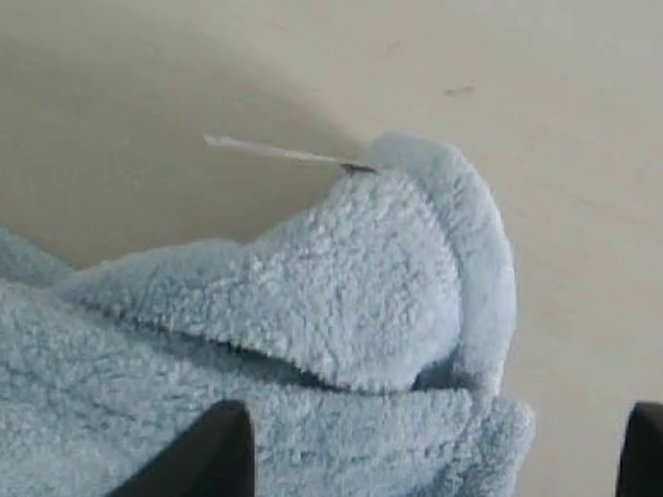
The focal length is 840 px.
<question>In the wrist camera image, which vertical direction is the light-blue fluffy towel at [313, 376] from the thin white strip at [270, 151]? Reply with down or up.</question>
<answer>down</answer>
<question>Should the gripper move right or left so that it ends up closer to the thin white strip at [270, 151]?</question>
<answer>left</answer>
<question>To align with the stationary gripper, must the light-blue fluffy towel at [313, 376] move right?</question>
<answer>yes</answer>
